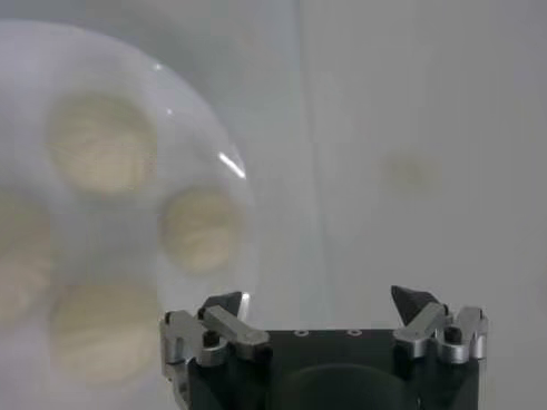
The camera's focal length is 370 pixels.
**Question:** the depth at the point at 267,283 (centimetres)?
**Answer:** 44.8 cm.

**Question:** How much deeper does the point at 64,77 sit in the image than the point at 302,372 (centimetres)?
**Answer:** 15.5 cm.

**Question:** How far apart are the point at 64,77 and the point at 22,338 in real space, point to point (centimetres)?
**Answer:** 18.8 cm.

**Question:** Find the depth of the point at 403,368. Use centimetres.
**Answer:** 13.7 cm.

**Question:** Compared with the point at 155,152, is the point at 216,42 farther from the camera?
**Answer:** Yes.

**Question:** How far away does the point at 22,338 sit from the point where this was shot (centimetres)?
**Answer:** 25.6 cm.

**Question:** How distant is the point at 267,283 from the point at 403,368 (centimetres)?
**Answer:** 31.8 cm.

